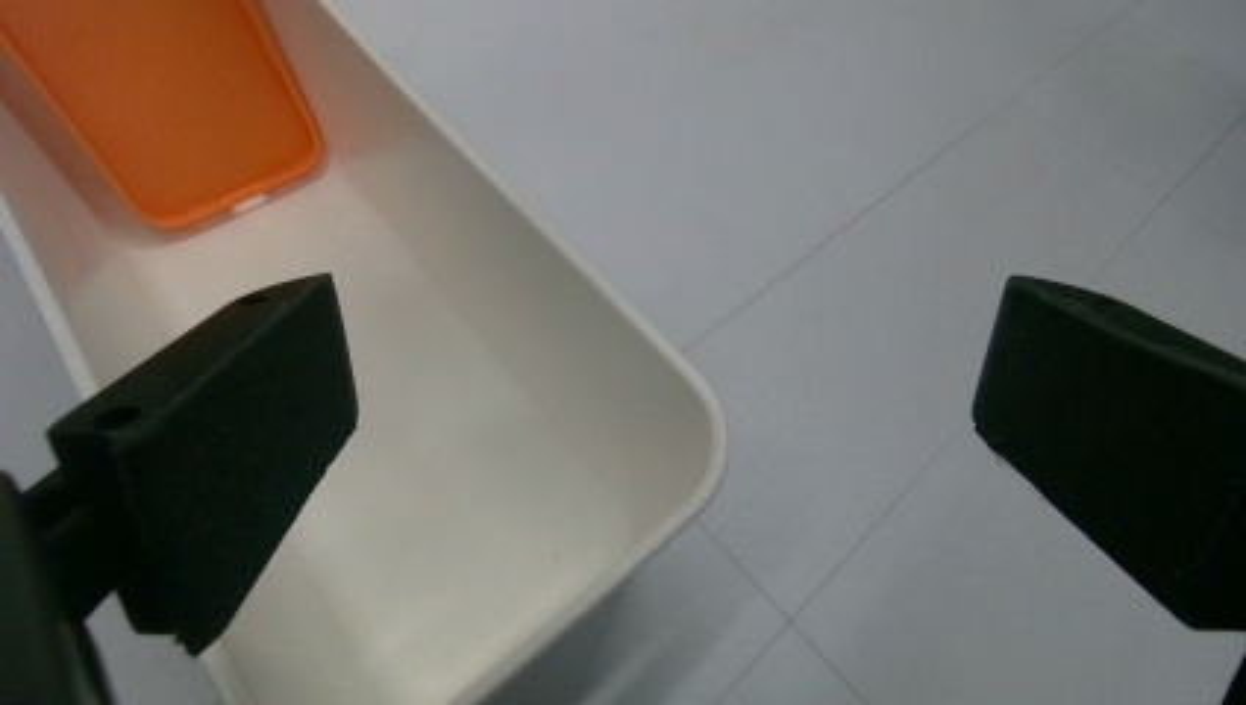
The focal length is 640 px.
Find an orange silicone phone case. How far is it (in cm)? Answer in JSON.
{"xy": [163, 77], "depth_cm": 22.8}
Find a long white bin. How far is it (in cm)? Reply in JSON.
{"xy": [530, 462], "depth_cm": 21.7}
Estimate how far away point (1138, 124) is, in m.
0.356
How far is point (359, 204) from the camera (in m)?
0.262
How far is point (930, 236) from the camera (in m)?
0.294
